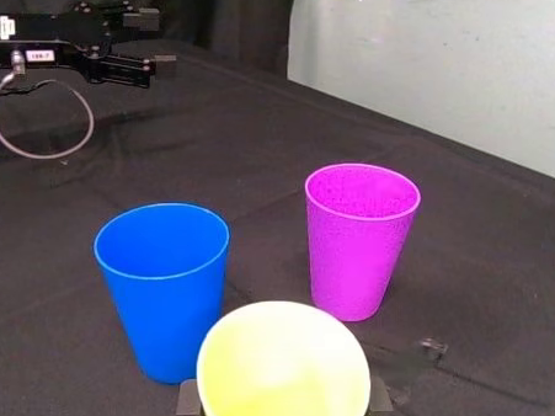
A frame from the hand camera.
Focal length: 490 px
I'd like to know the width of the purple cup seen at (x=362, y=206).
about 51 millimetres
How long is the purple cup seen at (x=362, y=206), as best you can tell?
about 96 millimetres
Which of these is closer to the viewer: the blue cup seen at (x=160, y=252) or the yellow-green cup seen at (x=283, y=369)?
the yellow-green cup
